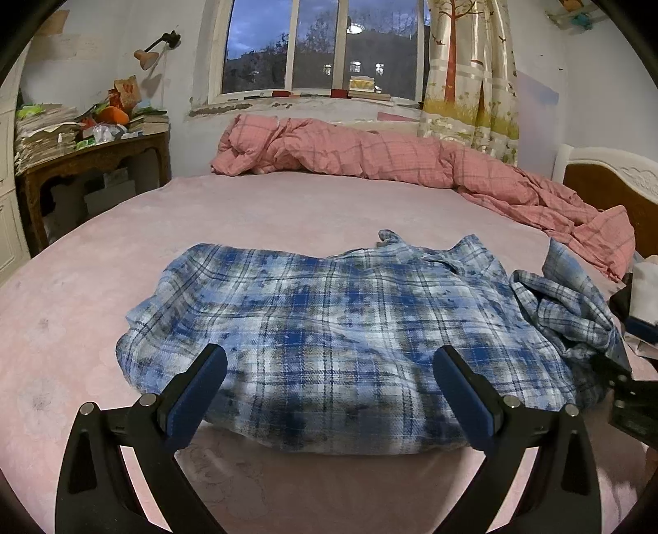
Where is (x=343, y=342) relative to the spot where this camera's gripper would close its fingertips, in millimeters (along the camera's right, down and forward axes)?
(10, 9, 28)

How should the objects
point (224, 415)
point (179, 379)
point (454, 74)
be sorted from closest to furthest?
1. point (179, 379)
2. point (224, 415)
3. point (454, 74)

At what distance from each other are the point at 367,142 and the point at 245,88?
913 millimetres

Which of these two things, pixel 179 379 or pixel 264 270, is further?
pixel 264 270

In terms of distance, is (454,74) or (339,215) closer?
(339,215)

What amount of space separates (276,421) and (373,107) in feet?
4.271

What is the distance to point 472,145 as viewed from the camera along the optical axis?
3.141 ft

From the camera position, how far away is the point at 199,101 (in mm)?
1083

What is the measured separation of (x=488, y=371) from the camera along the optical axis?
13.8 centimetres

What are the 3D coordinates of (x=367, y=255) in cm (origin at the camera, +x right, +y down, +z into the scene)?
(4.5, -2.1, 28.6)

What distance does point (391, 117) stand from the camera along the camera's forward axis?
1.049 meters

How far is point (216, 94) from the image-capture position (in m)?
1.141

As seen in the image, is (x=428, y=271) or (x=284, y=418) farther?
(x=428, y=271)

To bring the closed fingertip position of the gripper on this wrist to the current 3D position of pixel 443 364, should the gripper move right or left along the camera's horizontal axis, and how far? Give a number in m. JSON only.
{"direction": "right", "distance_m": 0.049}

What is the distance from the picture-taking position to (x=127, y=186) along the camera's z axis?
1087 mm

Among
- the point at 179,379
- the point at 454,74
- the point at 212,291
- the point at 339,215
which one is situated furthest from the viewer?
the point at 454,74

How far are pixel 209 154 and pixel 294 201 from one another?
3.222 ft

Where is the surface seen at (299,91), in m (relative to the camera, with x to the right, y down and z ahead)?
(-0.152, -0.964, 1.079)

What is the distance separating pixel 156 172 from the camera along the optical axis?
44.95 inches

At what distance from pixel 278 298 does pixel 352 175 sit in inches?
30.84

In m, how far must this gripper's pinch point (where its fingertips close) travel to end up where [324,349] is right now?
0.024

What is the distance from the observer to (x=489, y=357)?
0.145 meters

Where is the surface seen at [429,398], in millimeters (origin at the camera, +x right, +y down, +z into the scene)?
(60, 74, 129)

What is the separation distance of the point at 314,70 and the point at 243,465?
157.0cm

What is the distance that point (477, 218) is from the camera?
1.999 feet

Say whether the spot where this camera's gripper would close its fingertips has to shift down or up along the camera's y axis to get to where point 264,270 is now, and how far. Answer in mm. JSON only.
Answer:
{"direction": "up", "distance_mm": 38}

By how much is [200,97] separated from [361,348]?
1619mm
